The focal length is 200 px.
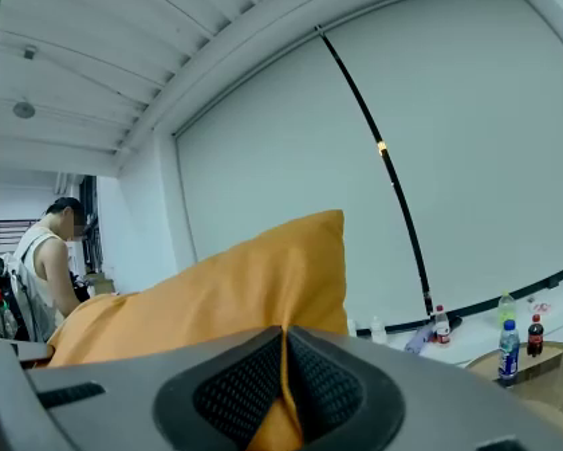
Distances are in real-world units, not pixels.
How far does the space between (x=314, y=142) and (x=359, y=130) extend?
0.969 ft

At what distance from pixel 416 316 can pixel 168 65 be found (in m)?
2.728

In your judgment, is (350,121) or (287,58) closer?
(350,121)

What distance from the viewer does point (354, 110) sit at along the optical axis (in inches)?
42.91

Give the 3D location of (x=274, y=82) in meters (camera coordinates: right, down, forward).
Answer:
(-0.061, -1.106, 1.355)

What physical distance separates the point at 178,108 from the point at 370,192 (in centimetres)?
189.0

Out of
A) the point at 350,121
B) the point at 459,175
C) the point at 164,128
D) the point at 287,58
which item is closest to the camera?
the point at 459,175

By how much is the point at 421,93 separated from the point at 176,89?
194.5 cm

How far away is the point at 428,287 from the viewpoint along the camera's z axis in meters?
0.922

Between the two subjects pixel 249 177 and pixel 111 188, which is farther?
pixel 111 188

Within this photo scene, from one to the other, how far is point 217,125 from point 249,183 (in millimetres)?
691

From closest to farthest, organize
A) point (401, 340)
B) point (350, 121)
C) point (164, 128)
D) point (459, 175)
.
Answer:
point (459, 175)
point (401, 340)
point (350, 121)
point (164, 128)

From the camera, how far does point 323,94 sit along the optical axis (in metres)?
1.177

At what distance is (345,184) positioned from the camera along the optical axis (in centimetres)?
114.3

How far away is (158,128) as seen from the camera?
1.821 metres

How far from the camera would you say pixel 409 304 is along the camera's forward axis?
970 mm

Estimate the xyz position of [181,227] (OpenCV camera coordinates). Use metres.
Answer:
(-0.945, 0.018, 1.778)

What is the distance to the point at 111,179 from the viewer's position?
2477 mm

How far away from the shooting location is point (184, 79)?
1.466 metres

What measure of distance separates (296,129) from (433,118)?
0.845 m

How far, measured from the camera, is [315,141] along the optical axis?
1.220 metres

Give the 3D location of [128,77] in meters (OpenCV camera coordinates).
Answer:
(-1.427, -1.374, 1.334)

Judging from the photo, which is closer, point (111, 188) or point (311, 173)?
point (311, 173)
